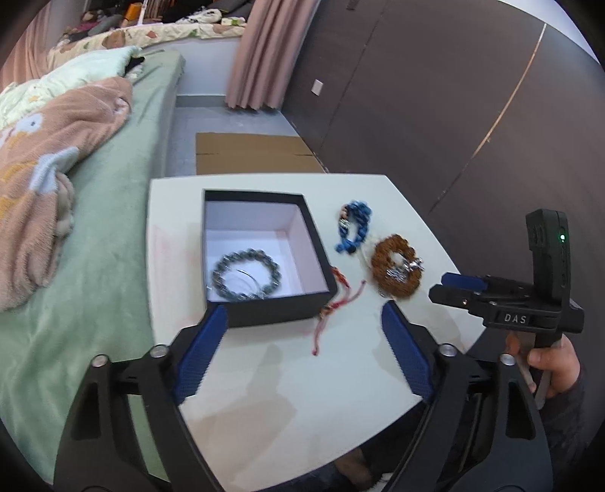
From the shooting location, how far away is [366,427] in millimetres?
162

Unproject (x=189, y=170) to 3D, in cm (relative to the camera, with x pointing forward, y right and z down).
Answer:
(95.2, -52.3, -33.7)

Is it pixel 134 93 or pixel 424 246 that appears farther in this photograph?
pixel 134 93

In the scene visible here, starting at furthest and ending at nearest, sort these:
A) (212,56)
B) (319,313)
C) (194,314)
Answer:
(212,56) → (319,313) → (194,314)

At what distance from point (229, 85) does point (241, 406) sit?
1.711 meters

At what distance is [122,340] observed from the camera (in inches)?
5.81

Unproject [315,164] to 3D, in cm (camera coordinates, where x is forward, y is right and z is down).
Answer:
(128.6, 7.7, -45.3)

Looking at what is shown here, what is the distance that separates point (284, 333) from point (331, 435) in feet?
0.356

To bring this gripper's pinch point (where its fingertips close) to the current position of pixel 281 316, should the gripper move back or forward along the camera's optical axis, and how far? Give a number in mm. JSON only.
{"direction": "forward", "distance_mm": 65}

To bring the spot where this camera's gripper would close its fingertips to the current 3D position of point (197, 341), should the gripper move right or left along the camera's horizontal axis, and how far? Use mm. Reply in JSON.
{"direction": "left", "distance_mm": 39}

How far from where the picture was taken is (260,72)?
1.240m

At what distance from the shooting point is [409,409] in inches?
7.13

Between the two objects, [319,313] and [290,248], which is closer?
[319,313]

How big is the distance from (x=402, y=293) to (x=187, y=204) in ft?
0.947

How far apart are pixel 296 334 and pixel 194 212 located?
0.598 ft

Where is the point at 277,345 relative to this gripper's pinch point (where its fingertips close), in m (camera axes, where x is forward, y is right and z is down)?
(0.065, -0.022, 0.058)

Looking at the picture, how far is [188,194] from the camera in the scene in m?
0.271

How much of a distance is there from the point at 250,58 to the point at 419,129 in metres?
1.166

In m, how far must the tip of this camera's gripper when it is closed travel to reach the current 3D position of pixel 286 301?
0.043

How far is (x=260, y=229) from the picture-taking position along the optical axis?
0.271 m

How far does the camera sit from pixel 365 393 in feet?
0.611

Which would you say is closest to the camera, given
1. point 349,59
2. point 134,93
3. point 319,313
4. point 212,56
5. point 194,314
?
point 194,314

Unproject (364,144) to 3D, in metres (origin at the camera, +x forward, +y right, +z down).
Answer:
(0.976, 0.284, -0.456)

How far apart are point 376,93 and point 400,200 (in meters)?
0.732

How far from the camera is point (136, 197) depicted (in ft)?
0.810

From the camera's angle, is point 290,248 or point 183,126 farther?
point 183,126

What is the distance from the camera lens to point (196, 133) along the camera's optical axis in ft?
3.793
